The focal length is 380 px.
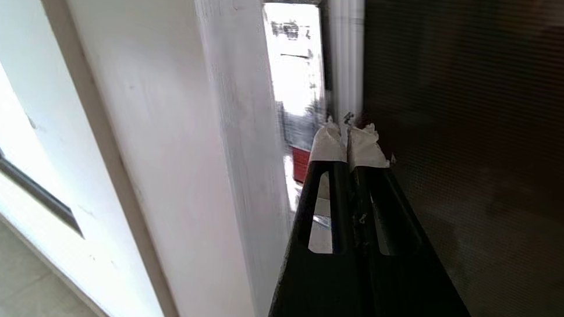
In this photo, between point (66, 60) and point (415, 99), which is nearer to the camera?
point (415, 99)

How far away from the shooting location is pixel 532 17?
0.347ft

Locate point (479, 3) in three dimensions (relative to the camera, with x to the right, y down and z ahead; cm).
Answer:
(6.2, -4.9, 11.2)

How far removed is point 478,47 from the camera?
0.118 m

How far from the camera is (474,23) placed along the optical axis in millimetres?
116

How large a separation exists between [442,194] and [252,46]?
100 mm

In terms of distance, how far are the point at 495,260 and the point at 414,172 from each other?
0.049m

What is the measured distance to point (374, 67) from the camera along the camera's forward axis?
0.141m

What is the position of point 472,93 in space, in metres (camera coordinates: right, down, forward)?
(0.066, -0.023, 0.125)

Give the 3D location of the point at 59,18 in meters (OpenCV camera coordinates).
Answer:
(-0.461, -0.293, 0.814)

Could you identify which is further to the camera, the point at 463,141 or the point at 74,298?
the point at 74,298

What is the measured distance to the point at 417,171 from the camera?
14.5 centimetres

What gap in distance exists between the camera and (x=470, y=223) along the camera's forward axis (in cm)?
14.2

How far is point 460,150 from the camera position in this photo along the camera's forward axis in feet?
0.437

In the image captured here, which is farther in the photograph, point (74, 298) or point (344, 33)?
point (74, 298)

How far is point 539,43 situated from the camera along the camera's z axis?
0.108 m

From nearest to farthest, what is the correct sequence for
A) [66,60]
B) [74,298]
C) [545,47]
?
[545,47] → [66,60] → [74,298]

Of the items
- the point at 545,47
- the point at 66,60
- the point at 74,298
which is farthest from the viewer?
the point at 74,298

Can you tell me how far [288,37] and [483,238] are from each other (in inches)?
4.38

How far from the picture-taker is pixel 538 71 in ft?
0.364

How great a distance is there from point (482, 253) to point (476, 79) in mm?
71

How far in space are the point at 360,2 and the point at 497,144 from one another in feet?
0.228

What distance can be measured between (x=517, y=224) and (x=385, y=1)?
95 mm
